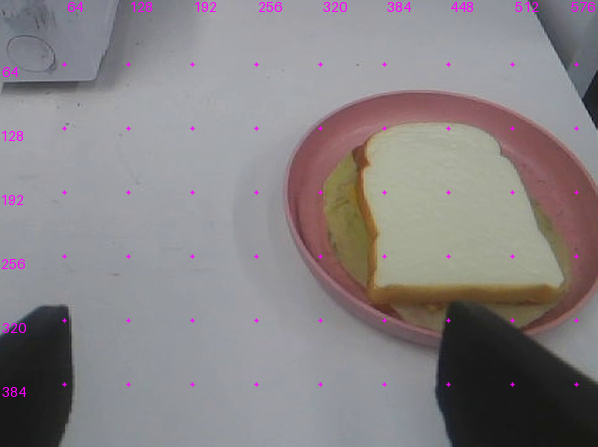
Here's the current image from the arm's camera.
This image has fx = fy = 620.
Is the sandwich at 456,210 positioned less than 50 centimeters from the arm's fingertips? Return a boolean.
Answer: true
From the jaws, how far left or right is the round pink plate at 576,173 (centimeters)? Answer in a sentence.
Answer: Measured sideways from the fingers, the position of the round pink plate at 576,173 is 22.8 centimeters right.
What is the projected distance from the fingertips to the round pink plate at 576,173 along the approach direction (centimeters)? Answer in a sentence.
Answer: The approach-axis offset between the TCP and the round pink plate at 576,173 is 30.5 centimeters.
